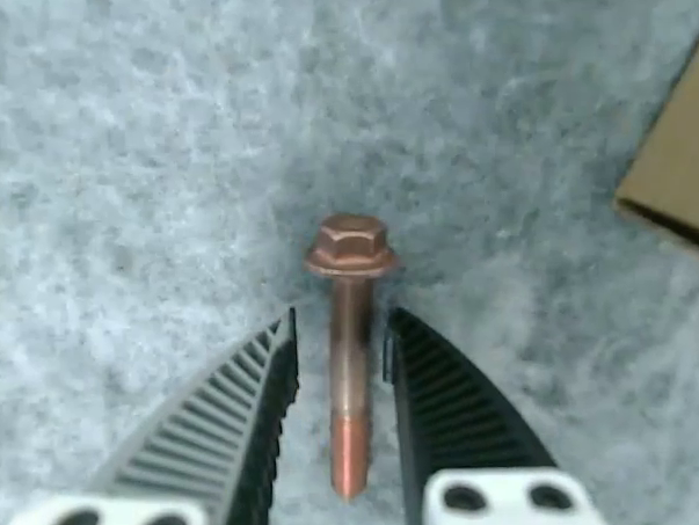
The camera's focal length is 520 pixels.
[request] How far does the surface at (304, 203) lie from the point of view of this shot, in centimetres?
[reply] 11.7 cm
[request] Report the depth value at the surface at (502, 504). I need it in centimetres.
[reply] 6.9 cm
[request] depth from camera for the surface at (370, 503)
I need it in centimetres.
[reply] 14.2 cm
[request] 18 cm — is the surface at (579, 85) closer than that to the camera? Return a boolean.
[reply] True
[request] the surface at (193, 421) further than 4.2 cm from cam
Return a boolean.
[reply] True
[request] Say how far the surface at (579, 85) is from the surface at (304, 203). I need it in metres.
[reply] 0.062 m
